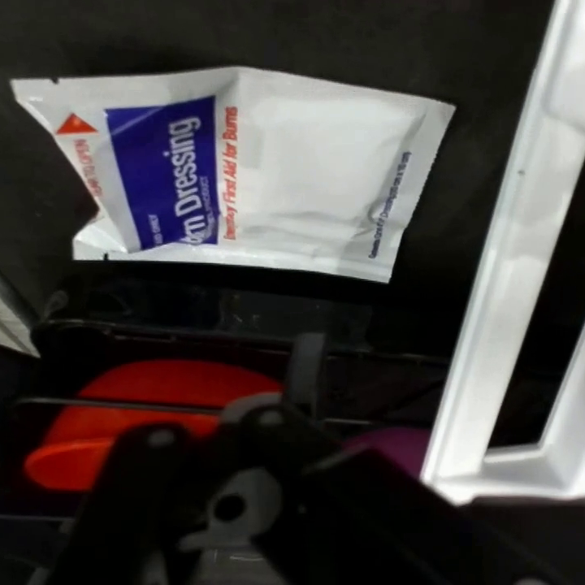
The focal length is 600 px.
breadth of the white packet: 0.126 m.
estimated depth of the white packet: 0.230 m.
